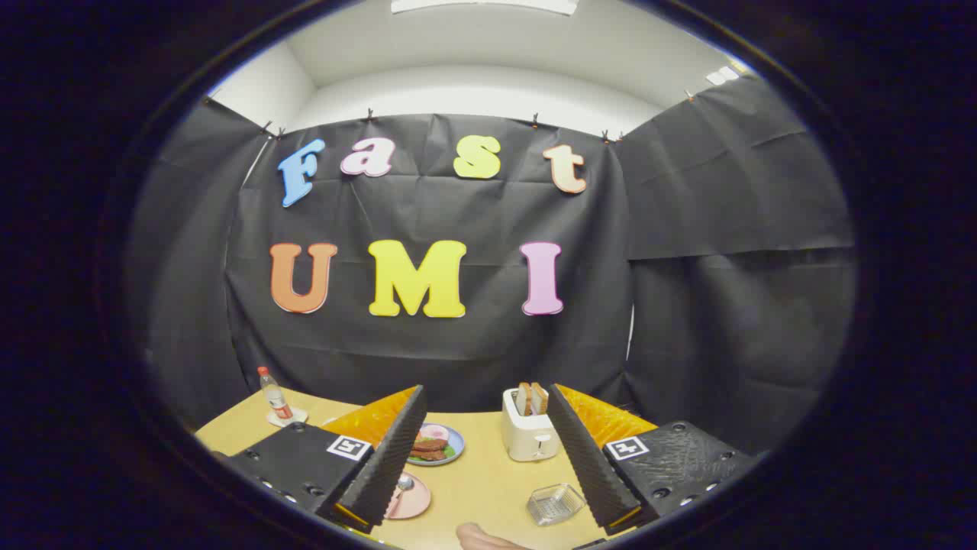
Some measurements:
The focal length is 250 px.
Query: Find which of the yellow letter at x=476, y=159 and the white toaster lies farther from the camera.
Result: The yellow letter.
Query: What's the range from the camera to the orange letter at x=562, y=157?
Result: About 97.7 cm.
